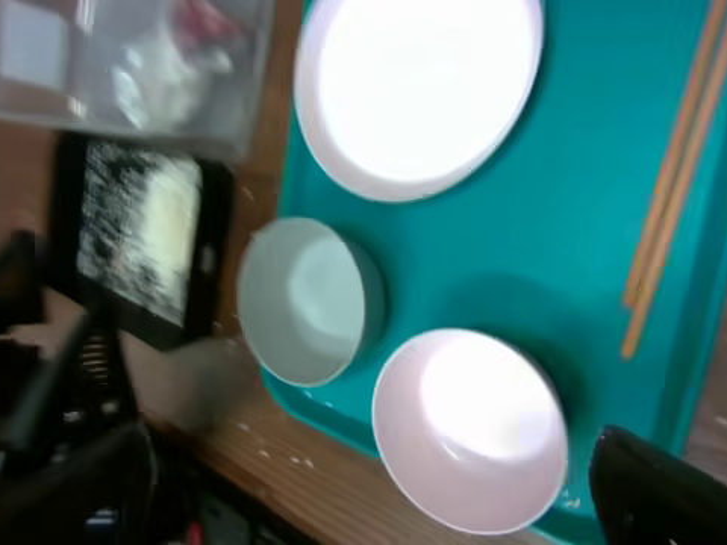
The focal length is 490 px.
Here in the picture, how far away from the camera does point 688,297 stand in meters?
0.257

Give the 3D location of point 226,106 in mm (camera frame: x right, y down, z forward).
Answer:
(-115, -139, 412)

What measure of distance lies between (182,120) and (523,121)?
250 mm

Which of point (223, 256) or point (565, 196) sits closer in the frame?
point (565, 196)

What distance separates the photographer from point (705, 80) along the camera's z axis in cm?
24.7

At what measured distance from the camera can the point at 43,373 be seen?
259 mm

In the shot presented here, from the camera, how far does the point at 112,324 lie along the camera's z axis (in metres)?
0.279

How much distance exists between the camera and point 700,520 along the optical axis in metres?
0.064

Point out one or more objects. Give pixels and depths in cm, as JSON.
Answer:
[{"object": "chopsticks", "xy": [677, 180], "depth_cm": 25.6}, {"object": "teal tray", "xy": [573, 259], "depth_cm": 29.0}]

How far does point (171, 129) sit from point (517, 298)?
28.0cm

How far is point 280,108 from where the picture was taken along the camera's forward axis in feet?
1.373

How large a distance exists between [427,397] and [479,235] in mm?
113

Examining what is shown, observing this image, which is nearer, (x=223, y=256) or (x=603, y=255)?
(x=603, y=255)

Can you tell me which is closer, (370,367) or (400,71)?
(400,71)

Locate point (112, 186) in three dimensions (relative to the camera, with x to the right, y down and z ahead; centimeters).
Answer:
(-28.7, -9.8, 56.4)

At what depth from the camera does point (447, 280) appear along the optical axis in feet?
1.101

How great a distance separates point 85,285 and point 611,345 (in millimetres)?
585

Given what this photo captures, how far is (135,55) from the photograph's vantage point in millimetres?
454
